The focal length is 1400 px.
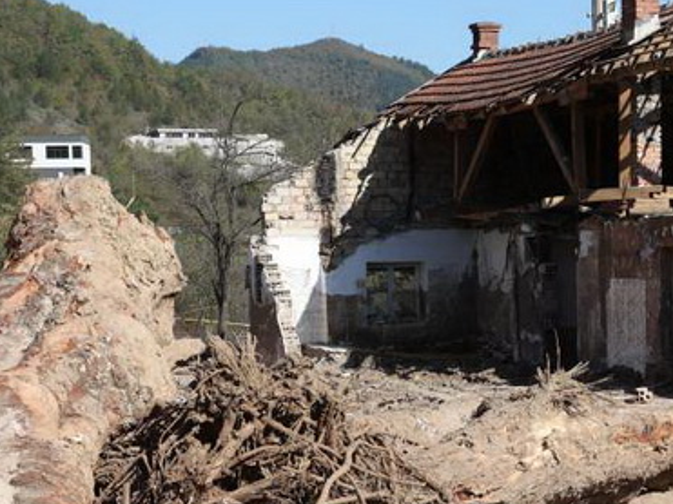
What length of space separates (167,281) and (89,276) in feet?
3.70

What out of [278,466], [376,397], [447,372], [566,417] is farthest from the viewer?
[447,372]

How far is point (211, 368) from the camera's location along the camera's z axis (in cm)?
677

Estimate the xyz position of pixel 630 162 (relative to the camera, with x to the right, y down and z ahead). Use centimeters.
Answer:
(394, -121, 1865)

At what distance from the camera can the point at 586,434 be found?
26.1ft

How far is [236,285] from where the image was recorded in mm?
36698

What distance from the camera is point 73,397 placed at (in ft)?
23.8

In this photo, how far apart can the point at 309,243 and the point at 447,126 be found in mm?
3016

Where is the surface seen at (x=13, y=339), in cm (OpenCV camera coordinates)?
(-175, 48, 772)

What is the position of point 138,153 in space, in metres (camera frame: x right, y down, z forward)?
(-9.14, -4.56, 65.97)

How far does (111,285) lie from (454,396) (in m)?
9.66

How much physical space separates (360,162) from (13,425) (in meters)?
17.5

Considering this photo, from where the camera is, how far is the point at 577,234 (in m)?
20.4

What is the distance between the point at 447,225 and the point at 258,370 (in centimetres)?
1764

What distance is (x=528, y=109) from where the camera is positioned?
21.8 meters

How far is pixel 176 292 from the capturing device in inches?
374

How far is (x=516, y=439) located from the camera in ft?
25.1

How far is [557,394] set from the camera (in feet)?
26.5

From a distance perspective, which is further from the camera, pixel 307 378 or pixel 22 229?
pixel 22 229

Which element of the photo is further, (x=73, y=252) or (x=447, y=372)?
(x=447, y=372)

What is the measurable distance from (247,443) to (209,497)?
15.7 inches

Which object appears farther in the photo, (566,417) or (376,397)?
(376,397)

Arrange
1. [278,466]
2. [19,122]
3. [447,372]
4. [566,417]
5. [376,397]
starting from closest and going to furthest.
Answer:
[278,466], [566,417], [376,397], [447,372], [19,122]
